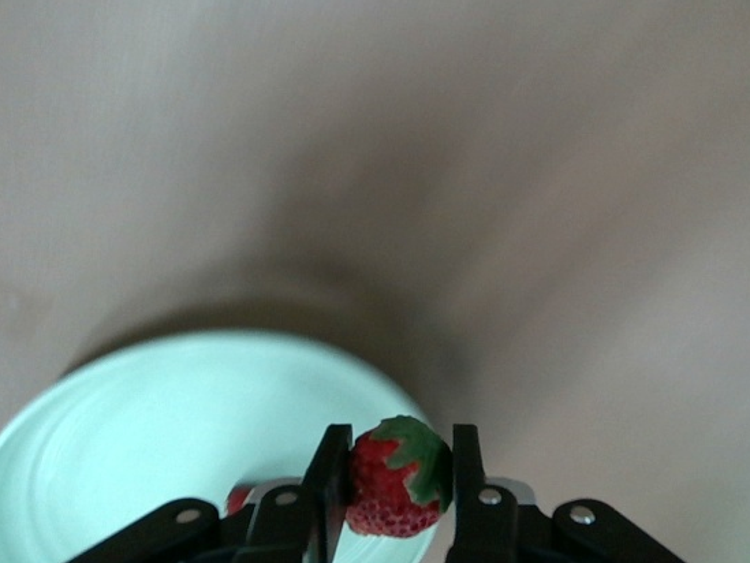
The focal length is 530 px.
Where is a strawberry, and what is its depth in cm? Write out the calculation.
Position in the image: (398, 478)
Edges: (396, 537), (406, 416)
Apparent span = √((406 − 396)² + (537 − 416)²) = 121 px
Physical span ≈ 3.2 cm
Distance = focal length × physical span ÷ apparent span = 530 × 3.2 ÷ 121 = 14.0 cm
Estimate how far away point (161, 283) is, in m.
0.220
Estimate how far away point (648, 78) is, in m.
0.238
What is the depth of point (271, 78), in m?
0.202
